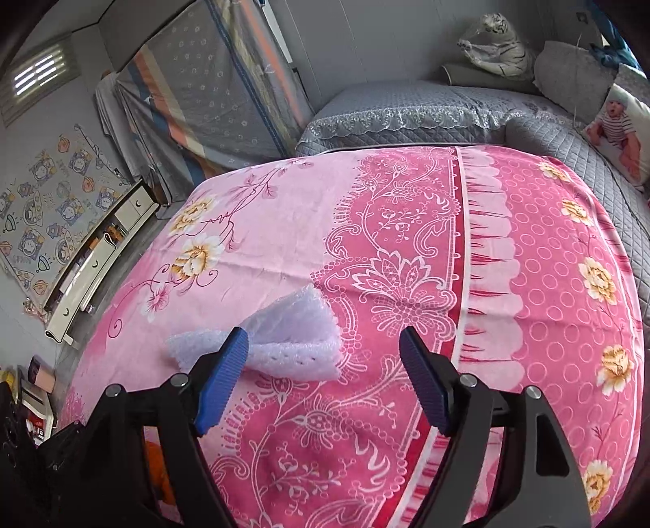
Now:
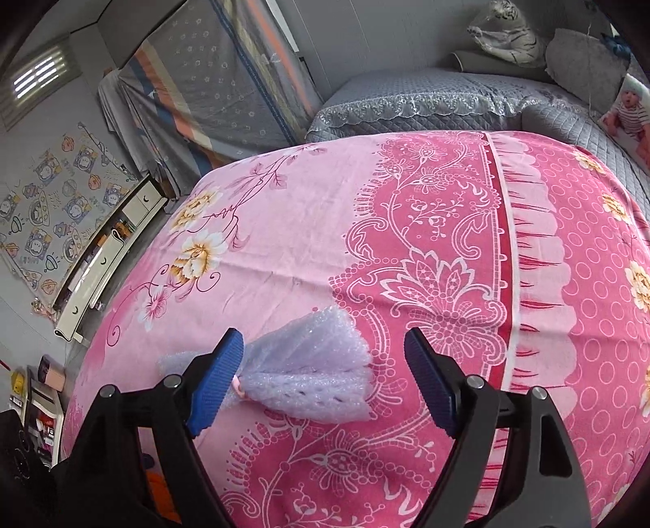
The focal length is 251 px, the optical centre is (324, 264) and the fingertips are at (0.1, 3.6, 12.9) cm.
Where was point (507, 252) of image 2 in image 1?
[461, 251]
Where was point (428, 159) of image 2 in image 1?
[400, 173]
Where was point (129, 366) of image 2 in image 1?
[132, 354]
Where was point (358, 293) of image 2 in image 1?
[333, 285]
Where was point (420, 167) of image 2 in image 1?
[393, 180]
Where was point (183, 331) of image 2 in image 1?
[184, 320]
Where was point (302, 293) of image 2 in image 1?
[288, 285]
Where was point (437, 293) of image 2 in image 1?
[398, 284]
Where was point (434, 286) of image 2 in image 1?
[396, 279]
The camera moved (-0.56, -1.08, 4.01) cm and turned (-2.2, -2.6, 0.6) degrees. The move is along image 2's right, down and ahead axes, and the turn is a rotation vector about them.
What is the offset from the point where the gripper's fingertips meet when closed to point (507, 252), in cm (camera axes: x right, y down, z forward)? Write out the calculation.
Match in image 1: (461, 251)
Lens distortion: too large to triangulate
Estimated depth: about 14.1 cm
Right of the camera: about 12.8 cm
Down from the camera: about -0.8 cm
Offset = (right, down, depth) - fingertips = (12.8, -0.8, 14.1) - (0.1, 3.6, 12.9) = (12.7, -4.4, 1.2) cm
Between the fingers? no
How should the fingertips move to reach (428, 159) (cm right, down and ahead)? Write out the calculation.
Match in image 1: (400, 173)
Lens distortion: too large to triangulate
Estimated depth: about 23.1 cm
Right of the camera: about 10.9 cm
Down from the camera: about -11.0 cm
Offset = (right, down, depth) - fingertips = (10.9, -11.0, 23.1) - (0.1, 3.6, 12.9) = (10.8, -14.6, 10.2) cm
Between the fingers? no
